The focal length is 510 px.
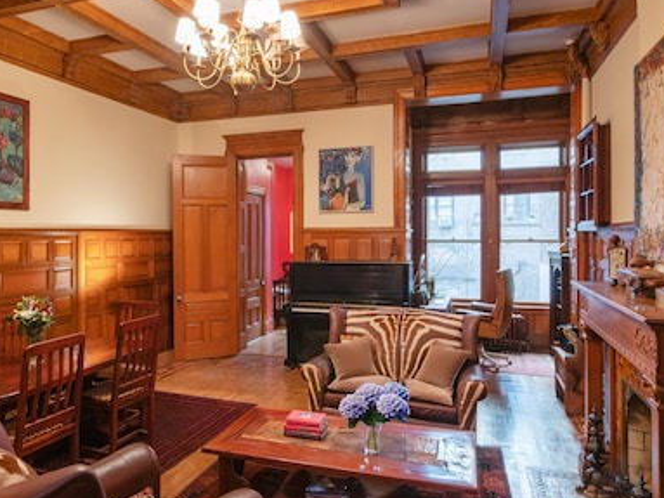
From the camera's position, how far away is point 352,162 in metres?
6.09

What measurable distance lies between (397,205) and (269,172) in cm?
320

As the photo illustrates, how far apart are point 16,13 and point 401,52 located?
3457mm

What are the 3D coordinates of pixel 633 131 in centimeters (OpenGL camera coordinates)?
(193, 75, -344)

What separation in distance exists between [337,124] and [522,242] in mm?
2997

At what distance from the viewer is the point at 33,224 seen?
450cm

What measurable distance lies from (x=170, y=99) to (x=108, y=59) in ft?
4.00

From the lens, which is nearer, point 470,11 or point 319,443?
point 319,443

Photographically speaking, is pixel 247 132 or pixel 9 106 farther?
pixel 247 132

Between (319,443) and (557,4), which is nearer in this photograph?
(319,443)

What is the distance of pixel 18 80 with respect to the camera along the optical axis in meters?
4.38

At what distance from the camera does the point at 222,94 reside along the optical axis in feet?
21.0

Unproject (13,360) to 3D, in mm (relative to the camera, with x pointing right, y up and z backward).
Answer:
(-2222, -773, -3381)

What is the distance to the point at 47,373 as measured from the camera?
268 cm

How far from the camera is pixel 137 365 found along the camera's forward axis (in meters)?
3.40

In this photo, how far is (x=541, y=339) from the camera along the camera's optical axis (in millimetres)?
6814

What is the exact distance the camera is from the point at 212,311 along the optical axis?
6.19m

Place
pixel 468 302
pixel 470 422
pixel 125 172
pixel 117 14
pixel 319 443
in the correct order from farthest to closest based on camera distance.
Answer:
pixel 468 302 > pixel 125 172 > pixel 117 14 > pixel 470 422 > pixel 319 443

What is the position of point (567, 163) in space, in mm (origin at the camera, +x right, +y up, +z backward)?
(2870, 1031, -6482)

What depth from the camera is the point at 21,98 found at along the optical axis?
439cm

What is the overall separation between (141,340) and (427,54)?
4.11m

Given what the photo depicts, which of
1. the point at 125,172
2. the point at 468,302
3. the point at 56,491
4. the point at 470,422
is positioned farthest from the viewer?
the point at 468,302

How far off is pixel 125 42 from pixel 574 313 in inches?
184
